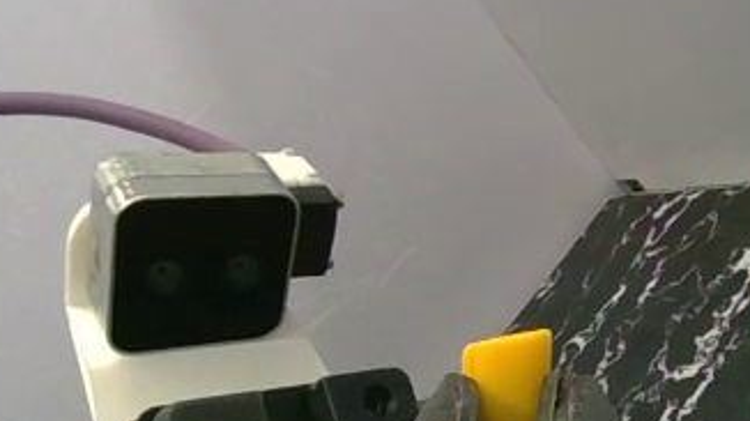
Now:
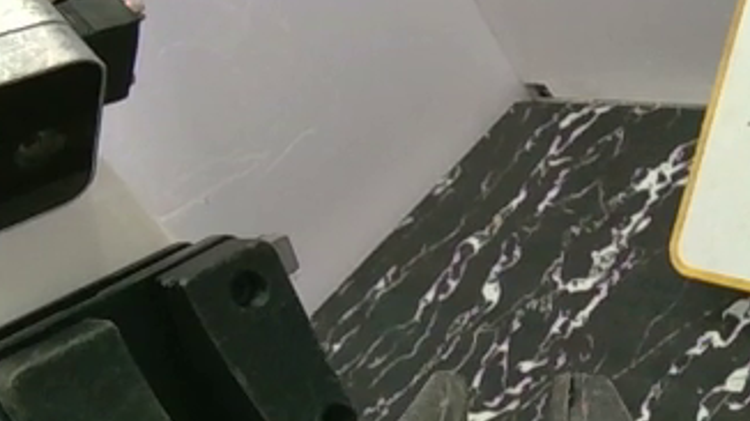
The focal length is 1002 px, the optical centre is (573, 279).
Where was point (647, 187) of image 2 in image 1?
[744, 267]
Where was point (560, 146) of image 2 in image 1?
[655, 236]
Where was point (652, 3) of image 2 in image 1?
[729, 85]
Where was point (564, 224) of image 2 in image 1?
[666, 313]
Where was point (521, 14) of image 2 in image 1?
[604, 114]
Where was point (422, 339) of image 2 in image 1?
out of view
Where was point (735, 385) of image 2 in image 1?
out of view
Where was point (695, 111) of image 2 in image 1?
out of view
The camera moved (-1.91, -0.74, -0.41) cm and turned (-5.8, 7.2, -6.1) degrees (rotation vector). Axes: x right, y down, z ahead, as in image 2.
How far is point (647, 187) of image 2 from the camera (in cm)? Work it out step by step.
Same point in image 1: (744, 267)
Lens distortion: small
With the camera's turn undone = (744, 267) rotated by (5.8, -7.2, 6.1) degrees = (623, 177)
Shift in x = 623 - 647 = -24 px
Pixels from centre = 623 - 573 = 50 px
Depth = (focal length · move right - pixels from centre · move ahead) / shift = (1002 · (-1.91) - 50 · (-0.41)) / (-24) = (-1913.82 - (-20.5)) / (-24) = -1893.32 / (-24) = 78.9 cm
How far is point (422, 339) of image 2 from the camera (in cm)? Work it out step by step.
Same point in image 1: out of view, so can't triangulate
Estimated depth ≈ 76.6 cm
